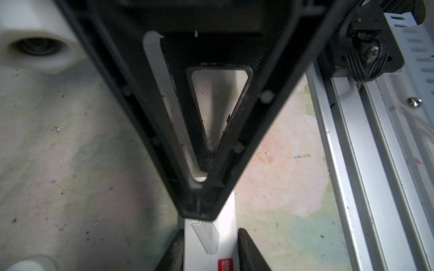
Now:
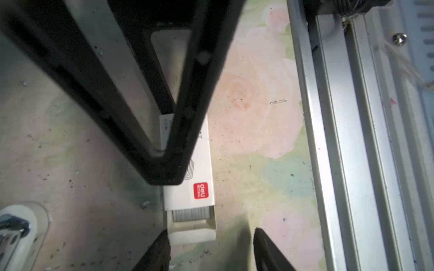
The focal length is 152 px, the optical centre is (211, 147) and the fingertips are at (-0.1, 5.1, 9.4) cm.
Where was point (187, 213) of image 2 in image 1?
out of view
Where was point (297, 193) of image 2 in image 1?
[329, 258]
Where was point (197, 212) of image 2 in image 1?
out of view
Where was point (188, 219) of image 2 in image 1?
out of view
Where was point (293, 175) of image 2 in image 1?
[323, 237]
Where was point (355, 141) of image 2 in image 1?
[385, 200]
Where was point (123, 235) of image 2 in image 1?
out of view
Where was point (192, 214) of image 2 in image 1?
out of view
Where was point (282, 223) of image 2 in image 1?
out of view
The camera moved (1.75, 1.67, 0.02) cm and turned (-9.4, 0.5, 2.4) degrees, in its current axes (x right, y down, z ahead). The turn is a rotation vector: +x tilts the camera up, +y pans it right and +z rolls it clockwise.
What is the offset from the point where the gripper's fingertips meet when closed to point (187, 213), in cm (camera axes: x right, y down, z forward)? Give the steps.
Same point in image 1: out of view, so can't triangulate
Depth ≈ 9.0 cm
Right of the camera ≈ -1.4 cm
Down from the camera ≈ 3.6 cm
From the fingertips = (right, down, depth) − fingertips = (-1.4, 3.6, 9.0) − (-0.1, 5.1, 9.4) = (-1.3, -1.5, -0.4) cm
Between the fingers? maybe
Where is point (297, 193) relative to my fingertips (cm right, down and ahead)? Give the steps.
Same point in image 1: (329, 258)
Lens distortion: small, but non-square pixels can throw off triangulation
Depth ≈ 11.0 cm
Right of the camera ≈ 6.2 cm
Down from the camera ≈ 3.1 cm
From the fingertips = (right, down, depth) − fingertips = (6.2, 3.1, 11.0) − (-0.1, 5.1, 9.4) = (6.3, -2.0, 1.6) cm
Between the fingers? no
